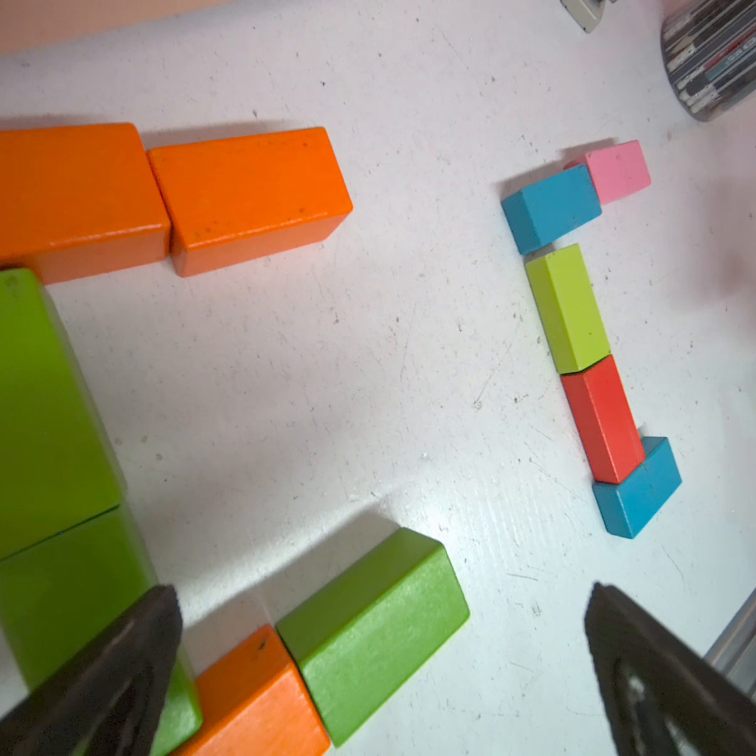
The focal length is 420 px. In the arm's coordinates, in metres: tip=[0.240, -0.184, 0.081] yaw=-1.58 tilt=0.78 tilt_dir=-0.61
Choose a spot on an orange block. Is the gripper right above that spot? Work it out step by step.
Orange block: pixel (256, 700)
Going straight down, the gripper lands at: (289, 547)
Gap right in the image ≈ -0.017 m
Gap up in the image ≈ -0.031 m
Image right, in the arm's axes = (cos(yaw), sin(yaw)) = (cos(-1.58), sin(-1.58)) = (-0.009, -1.000)
Image up, in the arm's axes = (-sin(yaw), cos(yaw)) = (1.000, -0.009)
Move = gap right × image right + gap up × image up = -0.017 × (-0.009, -1.000) + (-0.031) × (1.000, -0.009) = (-0.031, 0.017) m
New position = tip + move = (0.240, -0.184) + (-0.031, 0.017) = (0.209, -0.167) m
Distance to move = √((-0.031)² + 0.017²) = 0.035 m
Lined up (within 0.02 m)? 0.035 ≥ 0.02, so no
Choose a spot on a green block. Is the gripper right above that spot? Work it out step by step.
Green block: pixel (373, 629)
Going straight down, the gripper lands at: (289, 547)
Gap right in the image ≈ 0.019 m
Gap up in the image ≈ -0.020 m
Image right, in the arm's axes = (cos(yaw), sin(yaw)) = (cos(-1.58), sin(-1.58)) = (-0.009, -1.000)
Image up, in the arm's axes = (-sin(yaw), cos(yaw)) = (1.000, -0.009)
Move = gap right × image right + gap up × image up = 0.019 × (-0.009, -1.000) + (-0.020) × (1.000, -0.009) = (-0.020, -0.019) m
New position = tip + move = (0.240, -0.184) + (-0.020, -0.019) = (0.220, -0.203) m
Distance to move = √((-0.020)² + (-0.019)²) = 0.028 m
Lined up (within 0.02 m)? 0.028 ≥ 0.02, so no
